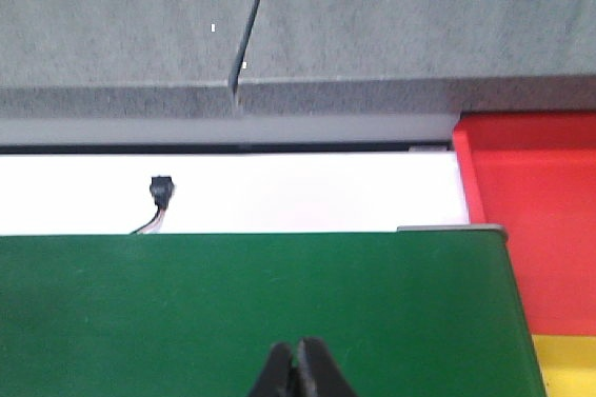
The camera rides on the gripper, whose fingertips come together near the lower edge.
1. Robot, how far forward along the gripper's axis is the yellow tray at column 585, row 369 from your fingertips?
~222 mm.
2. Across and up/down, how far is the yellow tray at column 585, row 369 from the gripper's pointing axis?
Right by 206 mm, then down by 147 mm.
